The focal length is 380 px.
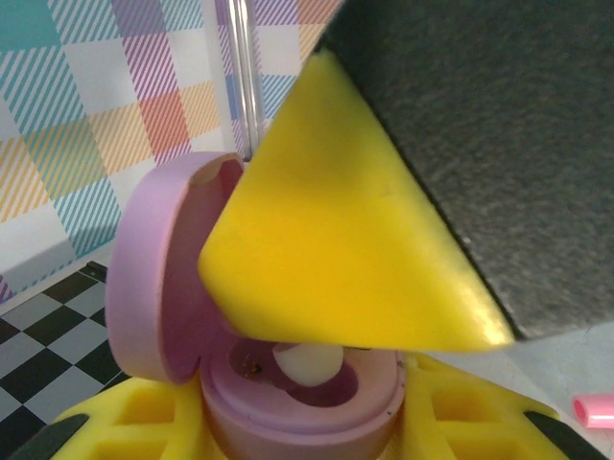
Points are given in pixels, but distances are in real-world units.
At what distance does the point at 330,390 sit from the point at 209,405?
0.021 meters

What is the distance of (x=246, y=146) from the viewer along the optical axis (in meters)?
0.827

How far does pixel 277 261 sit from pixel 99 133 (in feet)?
1.900

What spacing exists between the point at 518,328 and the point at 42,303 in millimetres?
440

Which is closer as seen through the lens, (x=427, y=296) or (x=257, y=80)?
(x=427, y=296)

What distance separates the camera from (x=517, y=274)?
35 mm

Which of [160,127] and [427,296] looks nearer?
[427,296]

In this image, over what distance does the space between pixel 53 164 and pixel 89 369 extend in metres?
0.309

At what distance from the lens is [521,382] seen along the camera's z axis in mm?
314

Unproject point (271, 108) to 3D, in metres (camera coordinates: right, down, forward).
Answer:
(-0.064, -0.257, 0.788)

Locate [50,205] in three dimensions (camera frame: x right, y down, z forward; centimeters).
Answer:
(-32.9, -3.4, 48.8)

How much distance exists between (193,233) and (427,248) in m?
0.055

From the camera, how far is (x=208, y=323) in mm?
79

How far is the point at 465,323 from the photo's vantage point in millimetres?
36

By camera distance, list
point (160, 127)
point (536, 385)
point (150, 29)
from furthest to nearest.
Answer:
point (160, 127), point (150, 29), point (536, 385)

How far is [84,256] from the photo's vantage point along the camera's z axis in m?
0.522

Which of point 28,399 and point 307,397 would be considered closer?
point 307,397

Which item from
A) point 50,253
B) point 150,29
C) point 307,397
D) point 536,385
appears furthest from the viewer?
point 150,29

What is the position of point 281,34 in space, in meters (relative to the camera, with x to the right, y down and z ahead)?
(-0.037, -0.369, 0.699)

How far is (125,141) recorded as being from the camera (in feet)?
1.864

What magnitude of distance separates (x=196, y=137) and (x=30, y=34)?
29.7 centimetres

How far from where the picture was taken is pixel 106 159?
0.546 m

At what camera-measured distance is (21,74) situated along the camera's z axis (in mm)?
432
